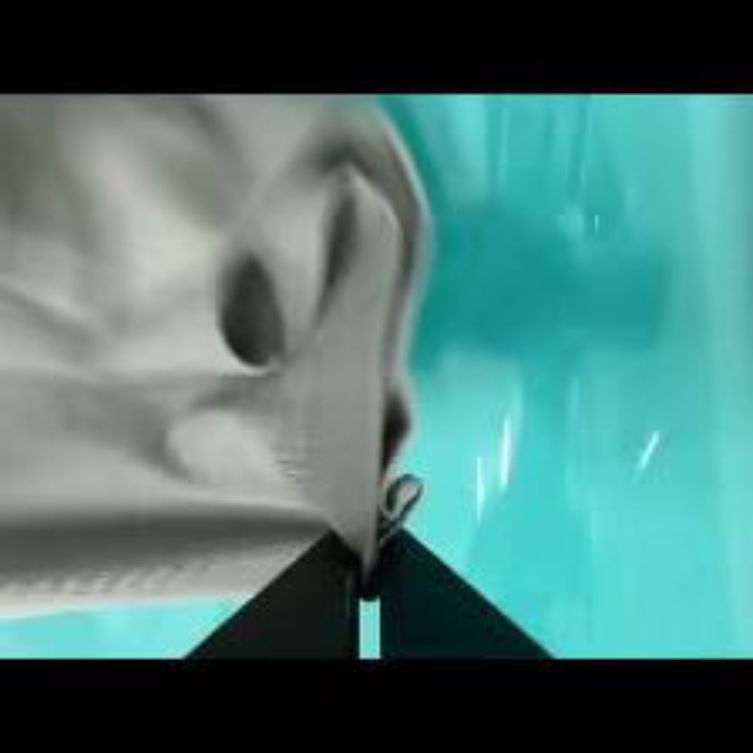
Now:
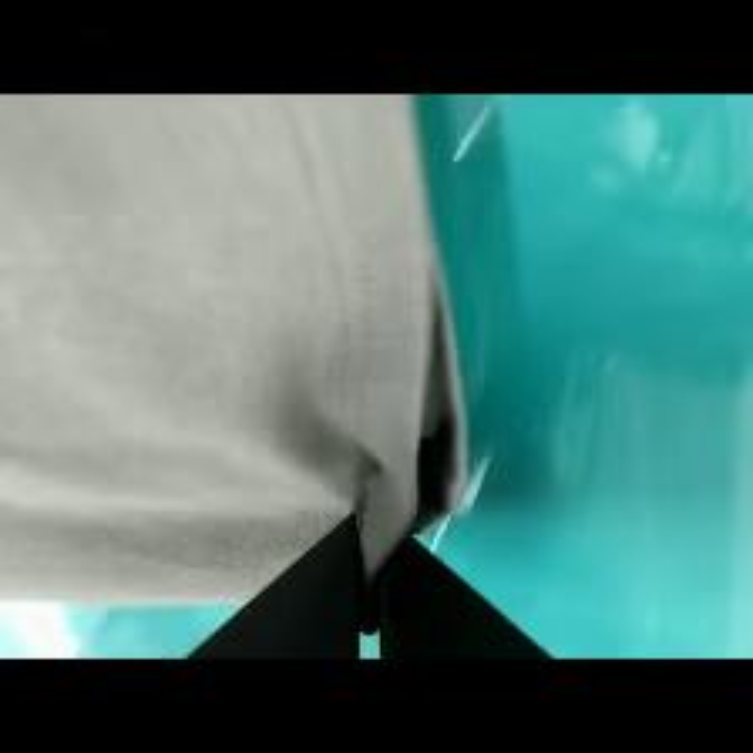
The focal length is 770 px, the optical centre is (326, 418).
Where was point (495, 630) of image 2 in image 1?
on the gripper
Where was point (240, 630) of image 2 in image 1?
on the gripper
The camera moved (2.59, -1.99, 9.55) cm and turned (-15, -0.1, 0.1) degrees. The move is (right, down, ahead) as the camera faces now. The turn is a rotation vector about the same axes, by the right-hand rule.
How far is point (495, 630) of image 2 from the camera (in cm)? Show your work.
In image 1: it moves with the camera, so can't triangulate
Depth ≈ 11.3 cm
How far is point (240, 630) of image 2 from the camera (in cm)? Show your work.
In image 1: it moves with the camera, so can't triangulate
Depth ≈ 11.2 cm
